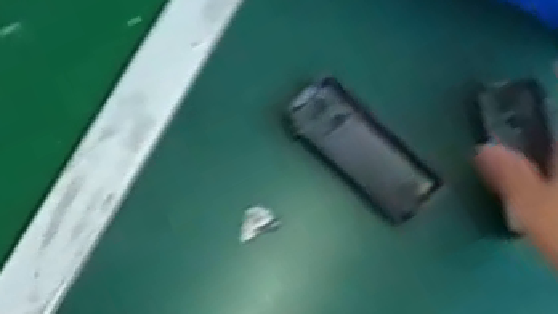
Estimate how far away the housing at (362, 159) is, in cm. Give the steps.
Edge pixels: (297, 91), (422, 208)
Real size ≈ 11.1 cm
Size in pixels = √((422 − 297)² + (208 − 91)²) = 171 px
Focal length ≈ 900 px
Depth = focal length × real size / size in pixels = 900 × 11.1 / 171 = 58.4 cm
